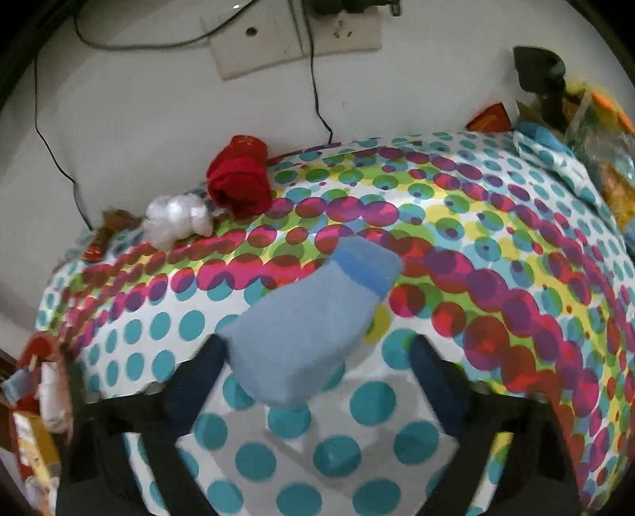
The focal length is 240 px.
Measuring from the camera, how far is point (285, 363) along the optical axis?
94mm

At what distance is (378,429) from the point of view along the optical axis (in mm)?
103

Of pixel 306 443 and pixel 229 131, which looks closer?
pixel 306 443

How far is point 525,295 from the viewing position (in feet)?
0.401

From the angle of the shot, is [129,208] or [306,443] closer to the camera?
[306,443]

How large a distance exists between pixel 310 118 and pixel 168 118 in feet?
0.534

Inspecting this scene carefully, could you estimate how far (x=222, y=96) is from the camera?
0.195 meters

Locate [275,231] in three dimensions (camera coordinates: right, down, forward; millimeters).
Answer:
(-34, -31, 196)

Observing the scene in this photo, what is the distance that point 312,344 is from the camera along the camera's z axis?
9.4 centimetres

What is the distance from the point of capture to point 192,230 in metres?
0.202

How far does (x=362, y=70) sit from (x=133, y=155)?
28.4cm

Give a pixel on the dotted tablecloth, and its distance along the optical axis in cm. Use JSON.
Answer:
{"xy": [457, 246], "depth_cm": 15.7}

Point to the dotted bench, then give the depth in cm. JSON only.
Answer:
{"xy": [397, 437], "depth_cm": 9.8}

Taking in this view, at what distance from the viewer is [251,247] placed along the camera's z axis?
0.190m

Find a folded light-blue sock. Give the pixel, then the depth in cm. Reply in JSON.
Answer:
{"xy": [314, 318], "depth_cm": 9.9}

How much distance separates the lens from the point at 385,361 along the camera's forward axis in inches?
4.87

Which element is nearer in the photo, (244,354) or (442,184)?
(244,354)

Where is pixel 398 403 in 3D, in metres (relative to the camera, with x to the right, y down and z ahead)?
(0.043, 0.070, 0.108)

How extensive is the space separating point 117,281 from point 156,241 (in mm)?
81

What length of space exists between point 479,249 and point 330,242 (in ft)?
0.373
